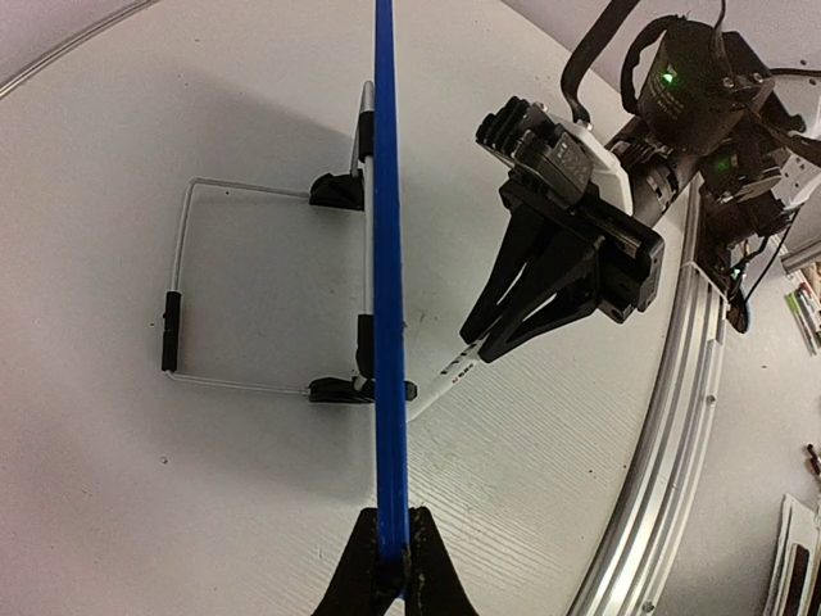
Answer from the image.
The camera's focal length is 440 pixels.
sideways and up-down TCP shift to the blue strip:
Left: 0.2 cm and up: 3.0 cm.
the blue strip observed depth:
8.0 cm.
